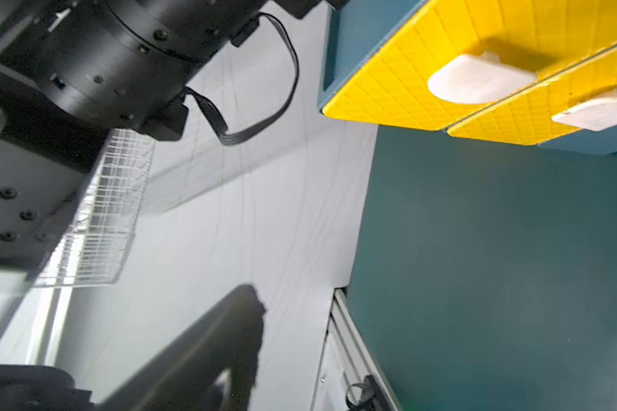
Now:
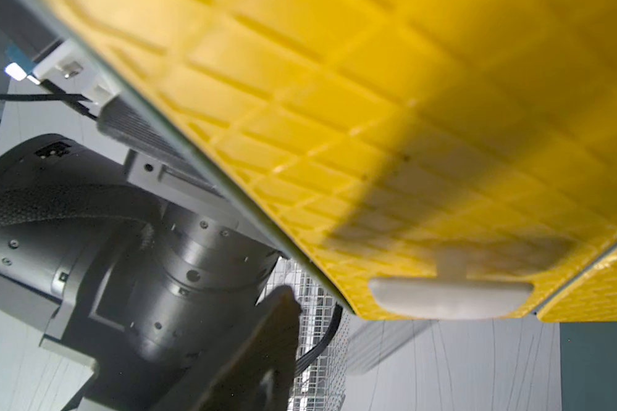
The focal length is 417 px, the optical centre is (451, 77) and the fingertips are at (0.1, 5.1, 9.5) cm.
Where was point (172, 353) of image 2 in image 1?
[106, 111]
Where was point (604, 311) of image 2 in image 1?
[509, 123]
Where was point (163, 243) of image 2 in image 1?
out of view
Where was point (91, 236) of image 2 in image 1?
out of view
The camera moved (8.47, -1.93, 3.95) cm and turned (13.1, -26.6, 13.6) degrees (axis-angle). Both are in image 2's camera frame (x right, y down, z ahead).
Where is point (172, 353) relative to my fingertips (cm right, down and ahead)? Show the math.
In image 1: (106, 111)
Lens distortion: small
Corrected for the turn = (106, 111) rotated by (-13.1, 26.6, -13.6) degrees = (368, 241)
Disparity in x = 368 - 172 = 196 px
Pixels from centre = 368 - 451 = -83 px
Depth = (focal length × move right - pixels from centre × move ahead) / disparity = (417 × 8.47 - (-83) × 3.95) / 196 = (3531.99 - (-327.85)) / 196 = 3859.84 / 196 = 19.7 cm
Right of the camera ≈ -13.3 cm
Down from the camera ≈ 12.3 cm
From the fingertips = (right, down, depth) - fingertips = (-13.3, 12.3, 19.7) - (0.1, 5.1, 9.5) = (-13.4, 7.2, 10.2) cm
Between the fingers? no
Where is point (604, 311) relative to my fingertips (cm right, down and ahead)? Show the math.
In image 1: (509, 123)
Lens distortion: small
Corrected for the turn = (509, 123) rotated by (-13.1, 26.6, -13.6) degrees = (774, 199)
Disparity in x = 774 - 604 = 170 px
Pixels from centre = 774 - 451 = 323 px
Depth = (focal length × move right - pixels from centre × move ahead) / disparity = (417 × 8.47 - 323 × 3.95) / 170 = (3531.99 - 1275.85) / 170 = 2256.14 / 170 = 13.3 cm
Right of the camera ≈ 4.9 cm
Down from the camera ≈ 7.0 cm
From the fingertips = (right, down, depth) - fingertips = (4.9, 7.0, 13.3) - (0.1, 5.1, 9.5) = (4.8, 1.9, 3.8) cm
Between the fingers? no
